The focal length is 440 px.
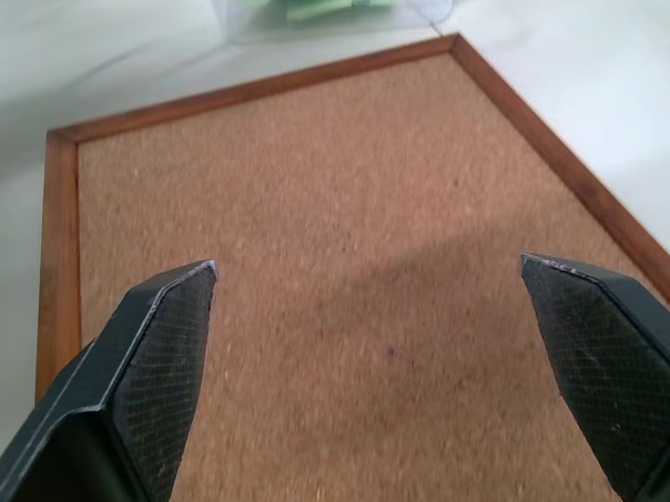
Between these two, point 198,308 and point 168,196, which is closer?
point 198,308

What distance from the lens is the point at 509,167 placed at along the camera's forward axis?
24.9 cm

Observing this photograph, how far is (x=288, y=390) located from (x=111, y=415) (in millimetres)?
133

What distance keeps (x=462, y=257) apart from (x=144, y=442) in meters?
0.179

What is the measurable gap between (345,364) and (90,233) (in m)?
0.157

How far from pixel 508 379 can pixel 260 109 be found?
219mm

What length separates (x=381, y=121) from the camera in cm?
27.7

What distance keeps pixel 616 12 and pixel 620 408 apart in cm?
40.7

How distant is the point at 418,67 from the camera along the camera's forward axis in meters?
0.307

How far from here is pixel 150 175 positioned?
0.259 metres

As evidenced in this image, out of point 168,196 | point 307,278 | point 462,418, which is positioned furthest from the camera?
point 168,196

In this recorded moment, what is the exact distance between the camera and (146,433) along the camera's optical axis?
65mm

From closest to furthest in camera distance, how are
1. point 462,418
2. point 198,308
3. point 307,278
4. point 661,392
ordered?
point 661,392 → point 198,308 → point 462,418 → point 307,278

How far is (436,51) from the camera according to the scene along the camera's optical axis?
320 millimetres

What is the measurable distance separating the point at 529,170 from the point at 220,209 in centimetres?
17.5

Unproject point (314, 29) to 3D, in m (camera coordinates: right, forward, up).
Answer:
(-0.017, 0.356, 0.182)

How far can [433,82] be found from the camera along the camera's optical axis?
0.973 feet

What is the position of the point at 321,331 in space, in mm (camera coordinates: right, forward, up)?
(-6, 198, -36)

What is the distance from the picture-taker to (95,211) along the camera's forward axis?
245mm

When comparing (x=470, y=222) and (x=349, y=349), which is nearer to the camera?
(x=349, y=349)

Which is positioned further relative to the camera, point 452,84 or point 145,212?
point 452,84

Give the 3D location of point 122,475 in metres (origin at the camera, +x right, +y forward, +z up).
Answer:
(-0.030, 0.061, -0.032)

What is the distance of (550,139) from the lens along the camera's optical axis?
0.856 ft
